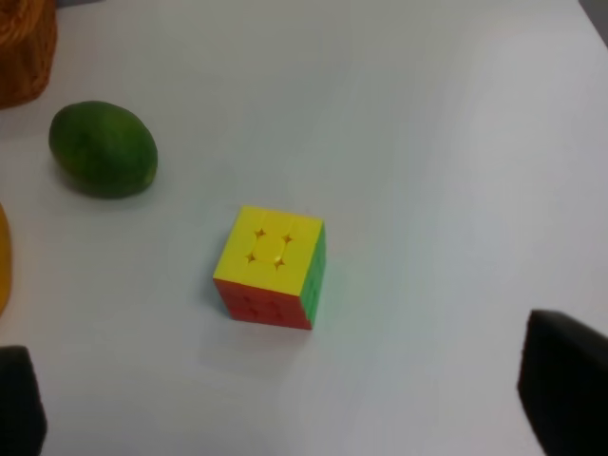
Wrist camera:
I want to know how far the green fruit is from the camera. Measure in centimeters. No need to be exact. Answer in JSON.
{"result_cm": 39}
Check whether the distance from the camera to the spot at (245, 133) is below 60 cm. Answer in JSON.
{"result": true}
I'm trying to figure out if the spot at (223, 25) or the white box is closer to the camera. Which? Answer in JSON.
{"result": null}
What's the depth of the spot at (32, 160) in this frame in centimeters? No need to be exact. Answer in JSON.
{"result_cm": 45}
